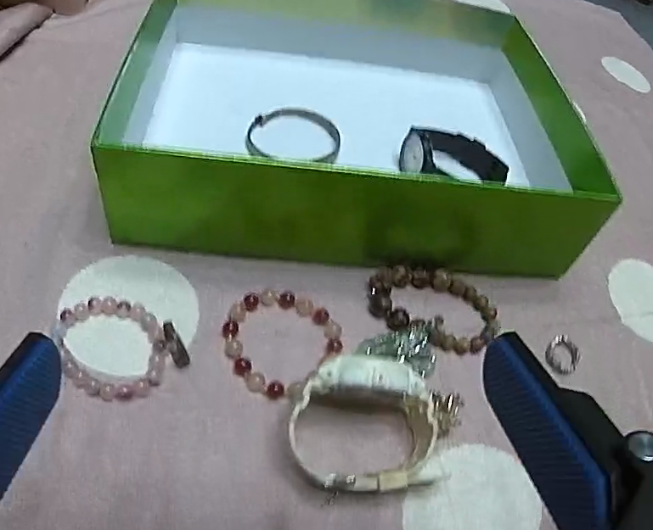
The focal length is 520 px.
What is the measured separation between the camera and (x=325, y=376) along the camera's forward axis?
21.2 centimetres

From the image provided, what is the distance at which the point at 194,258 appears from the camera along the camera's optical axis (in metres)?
0.27

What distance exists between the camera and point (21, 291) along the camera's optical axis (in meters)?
0.24

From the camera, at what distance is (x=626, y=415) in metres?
0.26

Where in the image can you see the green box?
(354, 227)

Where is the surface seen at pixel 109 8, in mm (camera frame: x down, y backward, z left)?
(-231, -403, 195)

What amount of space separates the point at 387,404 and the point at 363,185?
0.10 metres

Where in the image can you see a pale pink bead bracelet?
(114, 350)

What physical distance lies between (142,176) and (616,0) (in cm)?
255.3

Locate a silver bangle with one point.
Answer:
[292, 136]

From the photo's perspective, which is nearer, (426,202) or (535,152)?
(426,202)

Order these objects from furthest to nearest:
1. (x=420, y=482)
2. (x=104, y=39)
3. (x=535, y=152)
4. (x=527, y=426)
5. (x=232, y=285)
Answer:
(x=104, y=39)
(x=535, y=152)
(x=232, y=285)
(x=420, y=482)
(x=527, y=426)

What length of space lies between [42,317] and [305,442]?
0.14m

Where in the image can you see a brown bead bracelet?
(430, 308)

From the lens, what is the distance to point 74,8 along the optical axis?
15.20 inches

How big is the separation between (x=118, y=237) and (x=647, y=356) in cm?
32.8

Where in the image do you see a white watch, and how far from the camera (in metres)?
(367, 426), 0.238 metres

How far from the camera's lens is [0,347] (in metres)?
0.22

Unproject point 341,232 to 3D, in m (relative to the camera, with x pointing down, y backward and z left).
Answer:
(-0.016, -0.262, -0.008)

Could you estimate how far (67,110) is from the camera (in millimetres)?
317

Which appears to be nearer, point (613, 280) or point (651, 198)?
point (613, 280)

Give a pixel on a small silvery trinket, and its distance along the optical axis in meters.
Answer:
(401, 346), 0.252 meters

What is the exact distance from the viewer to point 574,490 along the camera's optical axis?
0.07 metres
